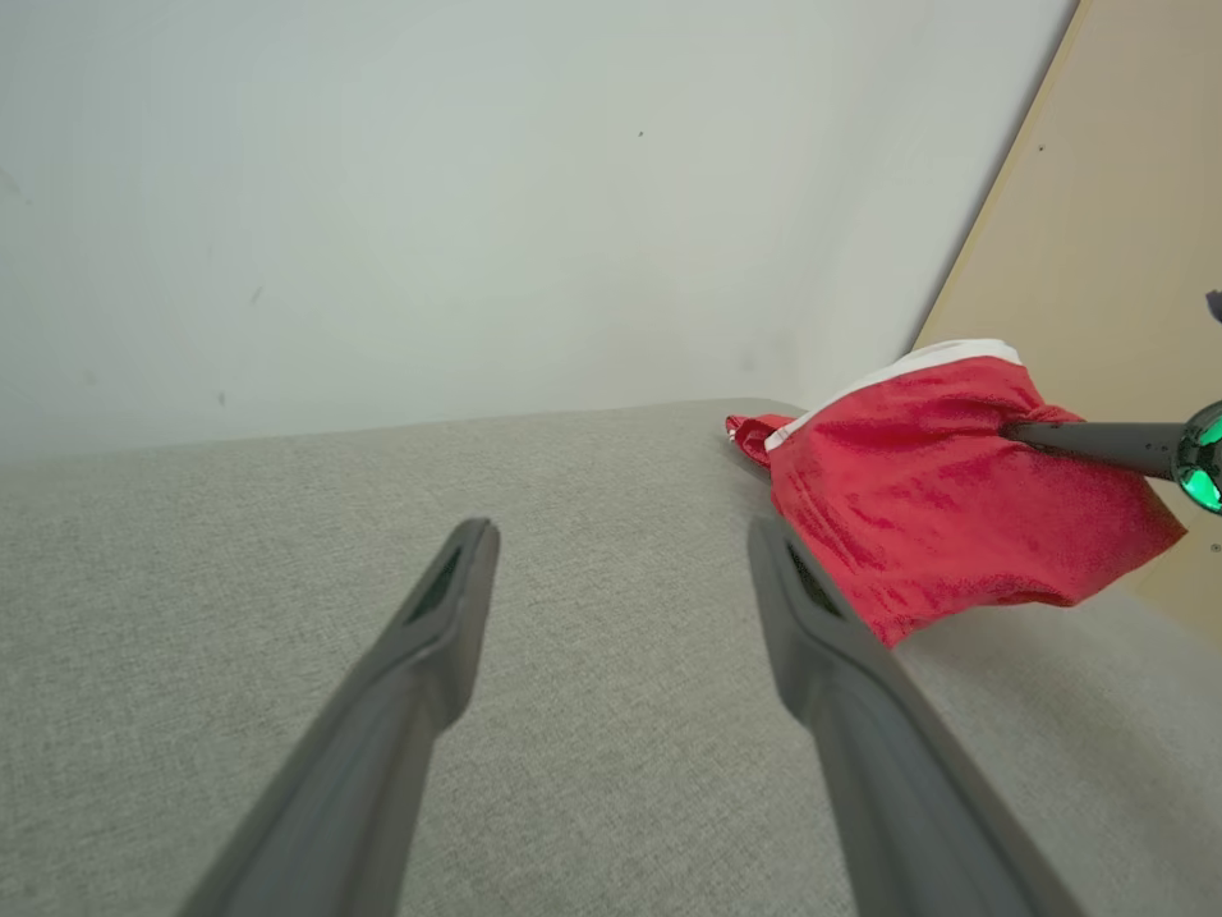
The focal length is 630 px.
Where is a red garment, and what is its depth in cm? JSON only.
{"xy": [950, 522], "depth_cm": 29.9}
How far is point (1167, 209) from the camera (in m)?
0.828
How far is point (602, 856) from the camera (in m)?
0.166
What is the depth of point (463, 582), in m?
0.088
